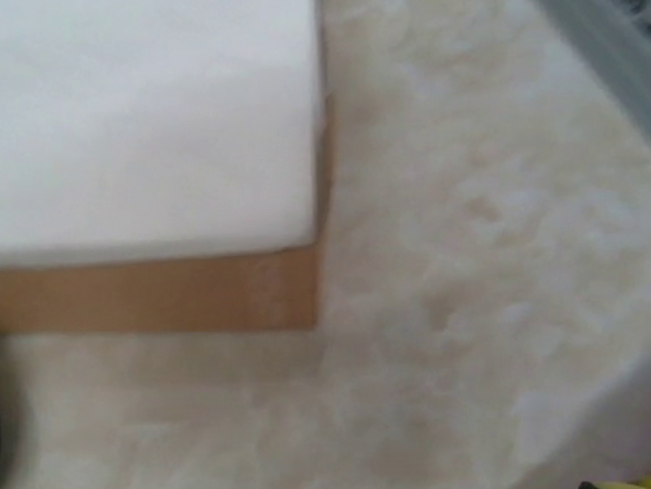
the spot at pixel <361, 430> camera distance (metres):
0.197
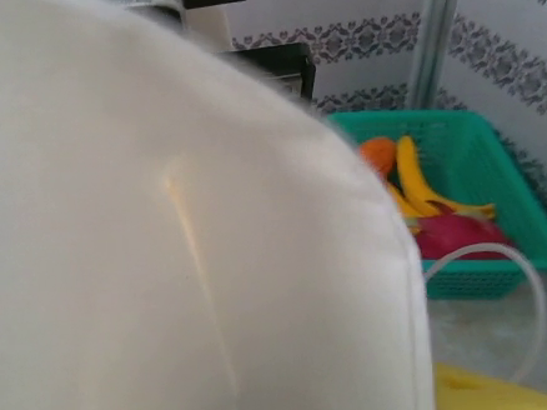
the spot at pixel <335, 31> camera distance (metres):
0.826
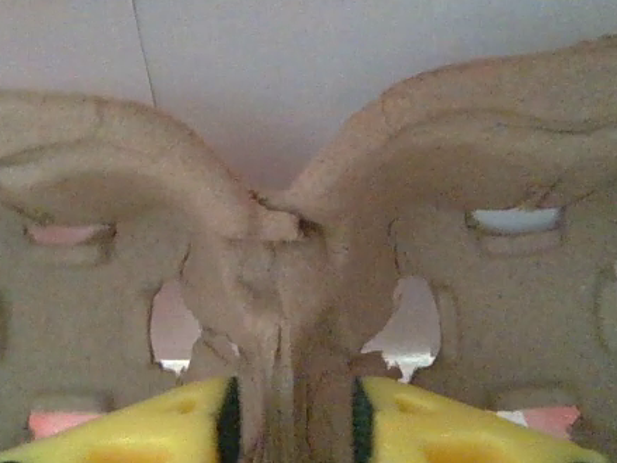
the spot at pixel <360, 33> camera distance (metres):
0.118
